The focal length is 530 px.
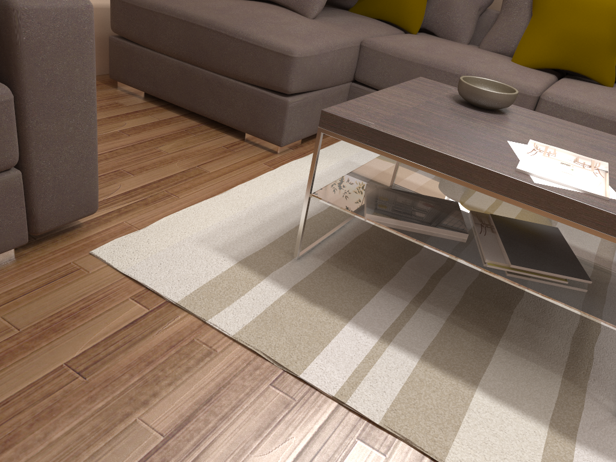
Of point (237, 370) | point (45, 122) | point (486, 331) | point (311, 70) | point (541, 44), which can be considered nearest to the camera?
point (237, 370)

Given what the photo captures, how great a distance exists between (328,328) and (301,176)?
1077 mm

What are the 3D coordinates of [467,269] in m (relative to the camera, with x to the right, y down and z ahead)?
(0.61, 0.15, 2.06)

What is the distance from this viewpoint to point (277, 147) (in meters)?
2.75

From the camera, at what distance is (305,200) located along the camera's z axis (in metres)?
1.79

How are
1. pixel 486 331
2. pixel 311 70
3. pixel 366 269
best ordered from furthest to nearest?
1. pixel 311 70
2. pixel 366 269
3. pixel 486 331

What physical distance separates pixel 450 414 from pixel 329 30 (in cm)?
217

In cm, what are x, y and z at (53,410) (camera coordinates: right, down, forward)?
(-57, 41, 121)

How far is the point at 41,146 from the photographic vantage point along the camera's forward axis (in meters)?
1.54

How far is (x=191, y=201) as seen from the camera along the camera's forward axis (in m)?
2.16

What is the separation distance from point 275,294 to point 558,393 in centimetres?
89

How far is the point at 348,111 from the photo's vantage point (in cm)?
167

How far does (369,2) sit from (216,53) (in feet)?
4.48

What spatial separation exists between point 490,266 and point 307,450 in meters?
0.75

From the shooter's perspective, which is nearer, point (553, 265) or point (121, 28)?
point (553, 265)

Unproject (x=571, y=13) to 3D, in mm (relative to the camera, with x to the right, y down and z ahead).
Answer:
(1418, -1169, 2868)

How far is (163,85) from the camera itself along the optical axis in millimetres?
2964

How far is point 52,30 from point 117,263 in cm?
70

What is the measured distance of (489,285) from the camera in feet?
6.47

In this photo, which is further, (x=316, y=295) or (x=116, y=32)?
(x=116, y=32)

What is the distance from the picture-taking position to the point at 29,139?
4.94 ft

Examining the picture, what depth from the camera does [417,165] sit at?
5.03 feet

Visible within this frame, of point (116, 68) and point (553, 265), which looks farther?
point (116, 68)
